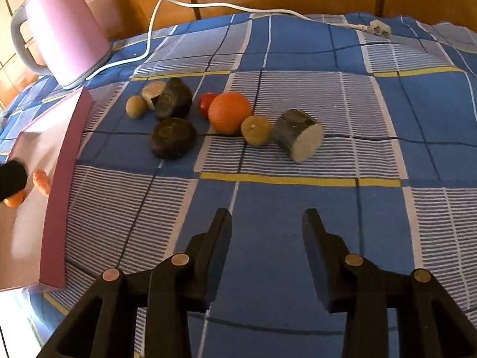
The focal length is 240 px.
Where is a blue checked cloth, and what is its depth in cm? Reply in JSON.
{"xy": [445, 163], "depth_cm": 16.9}
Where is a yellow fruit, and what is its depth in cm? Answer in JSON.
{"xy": [255, 127], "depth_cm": 19.1}
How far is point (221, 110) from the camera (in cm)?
19.8
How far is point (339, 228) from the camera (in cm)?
14.9
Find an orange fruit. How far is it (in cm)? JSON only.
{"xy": [229, 107], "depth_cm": 19.8}
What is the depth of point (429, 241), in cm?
12.9
